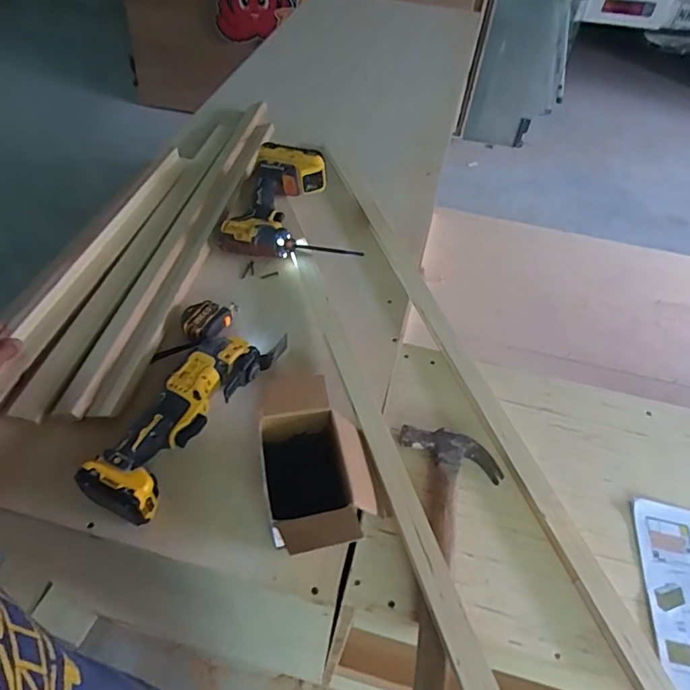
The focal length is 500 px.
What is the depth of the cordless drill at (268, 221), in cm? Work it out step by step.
Opposite edges: (227, 252), (363, 252)
Real size ~ 24.1 cm
Apparent size = 363 - 227 = 136 px
Depth = focal length * real size / apparent size = 500 * 24.1 / 136 = 88.6 cm
